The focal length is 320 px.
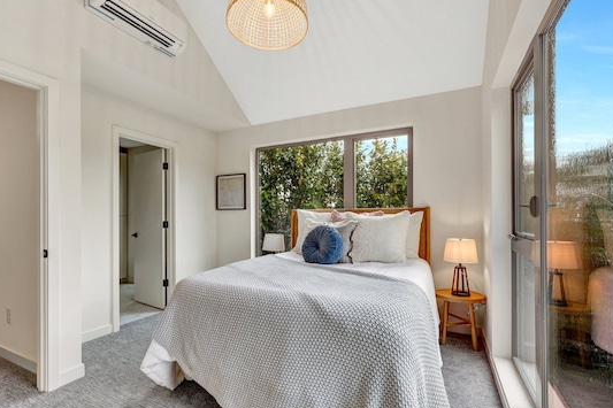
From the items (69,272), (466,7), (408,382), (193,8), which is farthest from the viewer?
(193,8)

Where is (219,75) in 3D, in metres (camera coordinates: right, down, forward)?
(-1.02, -1.48, 3.66)

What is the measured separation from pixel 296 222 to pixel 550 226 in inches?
101

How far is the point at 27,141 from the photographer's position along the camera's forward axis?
2.23 m

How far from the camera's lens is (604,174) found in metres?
1.11

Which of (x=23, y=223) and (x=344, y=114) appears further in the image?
(x=344, y=114)

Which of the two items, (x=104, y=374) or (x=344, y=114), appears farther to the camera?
(x=344, y=114)

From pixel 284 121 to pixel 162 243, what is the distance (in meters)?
2.15

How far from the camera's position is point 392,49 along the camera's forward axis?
302 centimetres

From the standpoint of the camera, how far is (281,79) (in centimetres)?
353

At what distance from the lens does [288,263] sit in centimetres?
255

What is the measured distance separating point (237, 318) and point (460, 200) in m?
2.45

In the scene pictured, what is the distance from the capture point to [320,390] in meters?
1.37

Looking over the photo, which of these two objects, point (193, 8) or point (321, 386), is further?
point (193, 8)

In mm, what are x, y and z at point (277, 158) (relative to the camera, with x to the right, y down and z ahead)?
(-391, -601, 4209)

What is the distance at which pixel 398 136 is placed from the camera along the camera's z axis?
3545 millimetres

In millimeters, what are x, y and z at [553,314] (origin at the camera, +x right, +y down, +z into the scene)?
(1148, 519, 1533)

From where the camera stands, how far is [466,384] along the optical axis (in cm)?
210

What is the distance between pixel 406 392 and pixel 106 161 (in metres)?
3.19

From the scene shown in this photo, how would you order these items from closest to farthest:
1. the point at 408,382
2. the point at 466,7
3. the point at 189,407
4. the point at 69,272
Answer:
the point at 408,382 → the point at 189,407 → the point at 69,272 → the point at 466,7

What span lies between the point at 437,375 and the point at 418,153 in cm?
240

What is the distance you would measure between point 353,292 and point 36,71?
7.80ft

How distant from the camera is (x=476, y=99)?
10.2ft
